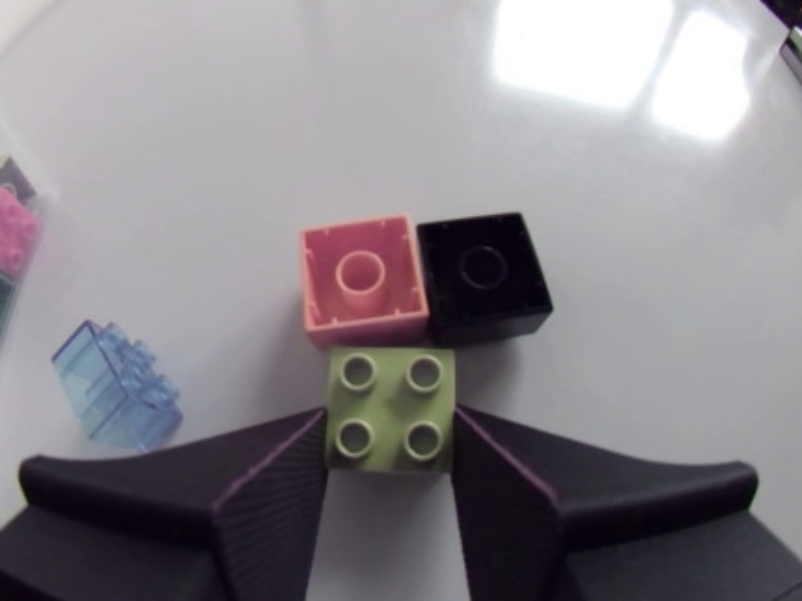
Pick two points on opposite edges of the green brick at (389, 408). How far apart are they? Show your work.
Physical size ≈ 3.1 cm
Edges: (389, 348), (389, 473)
Size in pixels = 473 - 348 = 125 px
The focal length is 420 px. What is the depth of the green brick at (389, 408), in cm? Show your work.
Depth = focal length · physical size / size in pixels = 420 · 3.1 / 125 = 10.4 cm
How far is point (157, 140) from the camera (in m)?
0.170
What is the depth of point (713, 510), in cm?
3.6
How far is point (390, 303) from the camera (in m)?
0.113
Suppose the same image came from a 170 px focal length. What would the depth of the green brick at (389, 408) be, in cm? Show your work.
Depth = focal length · physical size / size in pixels = 170 · 3.1 / 125 = 4.2 cm
